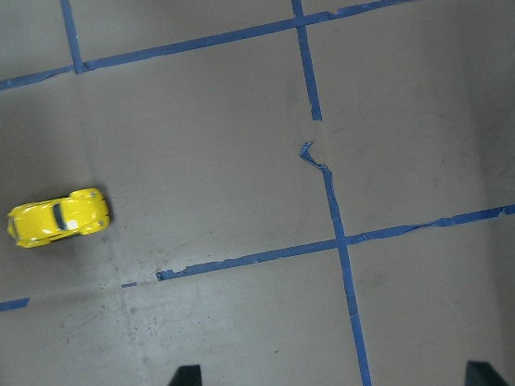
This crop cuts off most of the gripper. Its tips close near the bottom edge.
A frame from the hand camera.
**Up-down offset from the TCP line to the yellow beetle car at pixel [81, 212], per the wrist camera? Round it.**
up: 4 cm

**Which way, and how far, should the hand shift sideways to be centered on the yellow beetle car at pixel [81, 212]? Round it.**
left: 24 cm

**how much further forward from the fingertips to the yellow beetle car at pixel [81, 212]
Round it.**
29 cm

